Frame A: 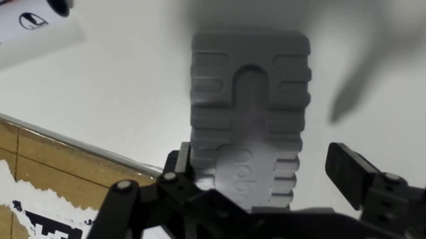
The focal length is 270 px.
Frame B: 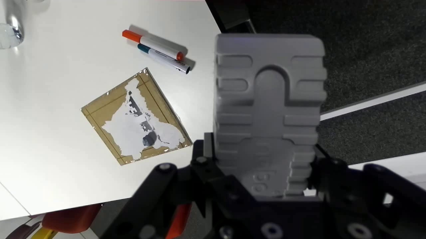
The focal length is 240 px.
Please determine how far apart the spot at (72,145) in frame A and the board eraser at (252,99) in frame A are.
0.144 m

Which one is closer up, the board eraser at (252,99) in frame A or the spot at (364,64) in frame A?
The board eraser at (252,99) in frame A

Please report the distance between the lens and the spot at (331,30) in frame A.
0.151 m

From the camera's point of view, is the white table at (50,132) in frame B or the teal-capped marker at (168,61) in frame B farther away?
The white table

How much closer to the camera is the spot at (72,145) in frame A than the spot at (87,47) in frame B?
0.345 m

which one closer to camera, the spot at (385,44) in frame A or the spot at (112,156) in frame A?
The spot at (385,44) in frame A

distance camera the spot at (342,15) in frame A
0.148 m

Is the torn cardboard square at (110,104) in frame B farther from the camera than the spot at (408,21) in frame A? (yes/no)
Yes

